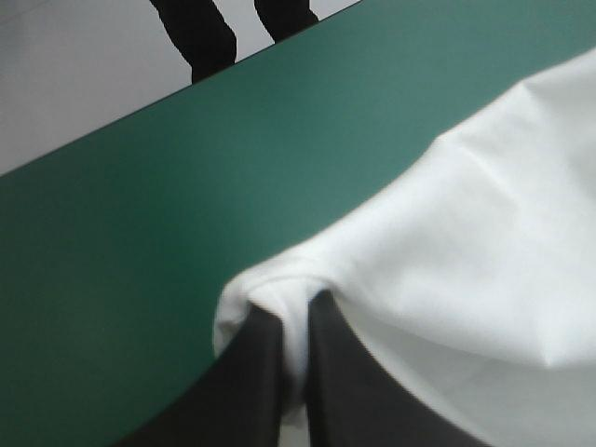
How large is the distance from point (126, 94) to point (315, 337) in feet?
5.458

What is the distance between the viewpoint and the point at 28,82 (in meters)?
1.729

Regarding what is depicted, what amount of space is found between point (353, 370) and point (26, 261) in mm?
388

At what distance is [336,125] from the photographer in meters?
0.395

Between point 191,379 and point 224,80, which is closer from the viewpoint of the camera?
point 191,379

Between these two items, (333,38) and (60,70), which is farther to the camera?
(60,70)

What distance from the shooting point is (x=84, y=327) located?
1.142 feet

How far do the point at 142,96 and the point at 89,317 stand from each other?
135.4cm

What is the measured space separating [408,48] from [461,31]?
49 mm

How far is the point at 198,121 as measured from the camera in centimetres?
42.8

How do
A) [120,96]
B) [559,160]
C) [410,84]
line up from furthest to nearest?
[120,96] > [410,84] > [559,160]

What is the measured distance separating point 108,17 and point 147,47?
280mm

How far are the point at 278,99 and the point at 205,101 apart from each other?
0.072 meters

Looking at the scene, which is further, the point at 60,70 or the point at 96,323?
the point at 60,70

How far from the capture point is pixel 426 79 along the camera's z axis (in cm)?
39.9

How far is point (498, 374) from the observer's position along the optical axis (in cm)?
23.9

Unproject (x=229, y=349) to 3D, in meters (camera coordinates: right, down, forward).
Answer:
(-0.012, 0.028, 0.086)

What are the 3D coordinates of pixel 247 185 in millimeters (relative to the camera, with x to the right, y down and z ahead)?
(-39, -12, 383)

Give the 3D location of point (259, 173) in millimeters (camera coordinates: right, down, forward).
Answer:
(-29, -23, 386)

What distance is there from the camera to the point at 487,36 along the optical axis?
40.7 centimetres

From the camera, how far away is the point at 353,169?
1.215 ft

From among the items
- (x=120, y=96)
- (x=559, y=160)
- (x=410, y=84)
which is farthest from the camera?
(x=120, y=96)

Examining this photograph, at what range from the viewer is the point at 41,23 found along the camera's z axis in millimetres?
1884
